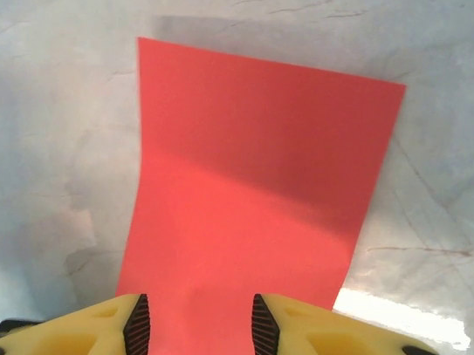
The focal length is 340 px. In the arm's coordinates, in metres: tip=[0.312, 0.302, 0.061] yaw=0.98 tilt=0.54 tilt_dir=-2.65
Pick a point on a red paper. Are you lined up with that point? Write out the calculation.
Red paper: at (264, 152)
Where the gripper would land: (259, 244)
Error right in the picture ≈ 0.001 m
Error up in the picture ≈ 0.038 m
Picture right, in the arm's axes = (cos(yaw), sin(yaw)) = (cos(0.98), sin(0.98)) = (0.557, 0.830)
Picture up, in the arm's axes = (-sin(yaw), cos(yaw)) = (-0.830, 0.557)
Move = error right · picture right + error up · picture up = 0.001 · (0.557, 0.830) + 0.038 · (-0.830, 0.557) = (-0.031, 0.022) m
Target = tip + move = (0.312, 0.302) + (-0.031, 0.022) = (0.281, 0.324) m
Distance to move = √((-0.031)² + 0.022²) = 0.038 m
Lined up (within 0.02 m)? 0.038 ≥ 0.02, so no
